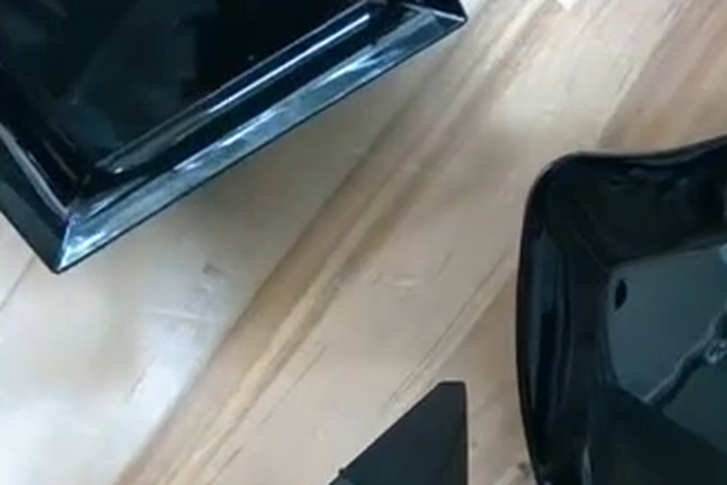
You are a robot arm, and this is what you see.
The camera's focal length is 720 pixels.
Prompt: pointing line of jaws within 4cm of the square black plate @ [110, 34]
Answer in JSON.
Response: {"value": false}

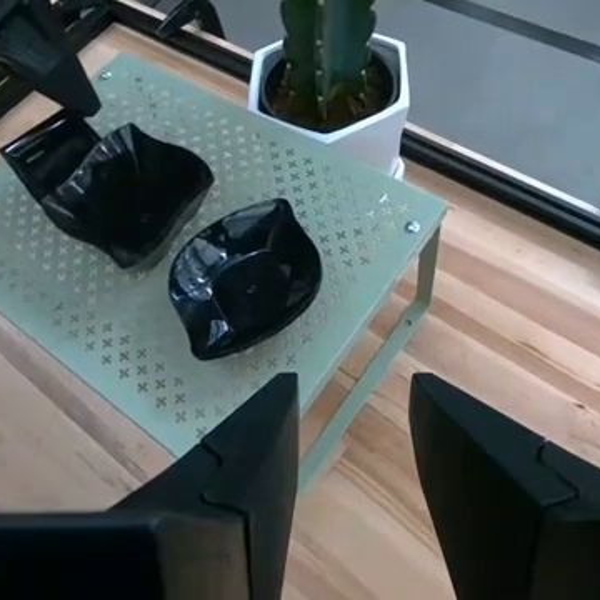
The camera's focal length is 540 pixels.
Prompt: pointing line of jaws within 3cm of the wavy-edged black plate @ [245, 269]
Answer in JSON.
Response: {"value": false}

